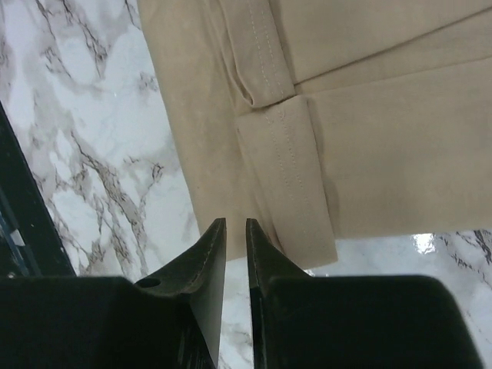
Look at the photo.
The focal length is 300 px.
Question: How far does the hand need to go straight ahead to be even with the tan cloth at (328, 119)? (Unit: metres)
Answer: Estimated 0.054 metres.

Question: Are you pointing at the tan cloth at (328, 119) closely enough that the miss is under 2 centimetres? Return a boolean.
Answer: False

